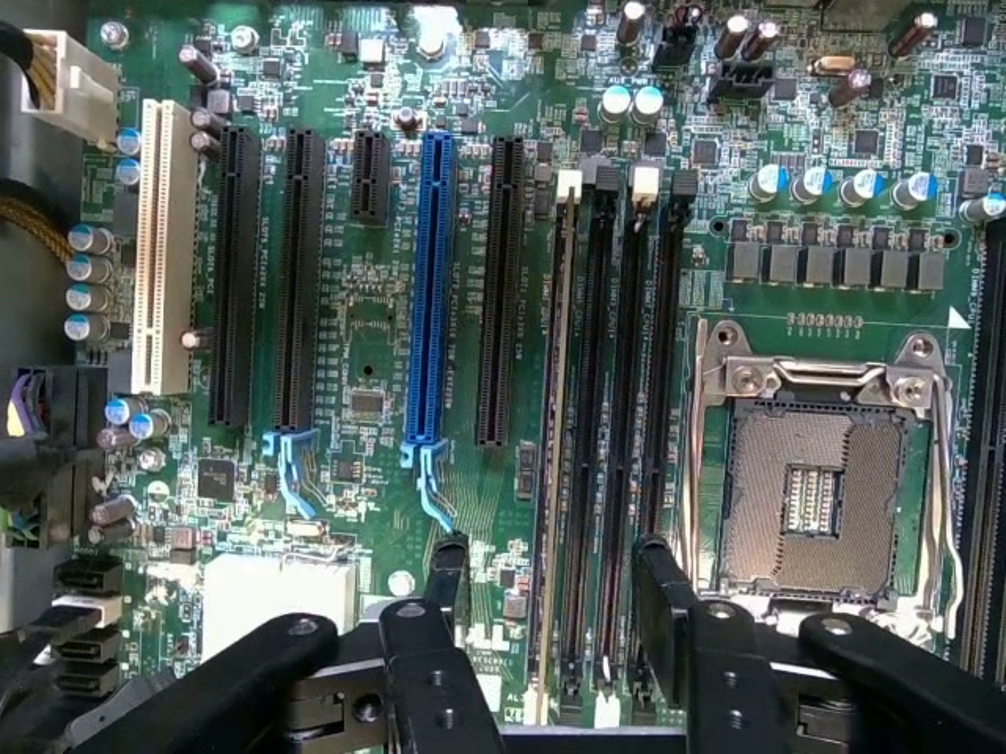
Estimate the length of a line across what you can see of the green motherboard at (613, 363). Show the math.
Real size ≈ 23.6 cm
Endpoints: (190, 363), (972, 363)
Apparent size = 972 − 190 = 782 px
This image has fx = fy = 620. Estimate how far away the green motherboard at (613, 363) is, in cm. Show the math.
Depth = focal length × real size ÷ apparent size = 620 × 23.6 ÷ 782 = 18.7 cm
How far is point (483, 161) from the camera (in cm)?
18.6
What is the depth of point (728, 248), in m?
0.181
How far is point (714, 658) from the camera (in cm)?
8.9
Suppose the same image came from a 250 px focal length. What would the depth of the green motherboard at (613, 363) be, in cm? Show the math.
Depth = focal length × real size ÷ apparent size = 250 × 23.6 ÷ 782 = 7.5 cm
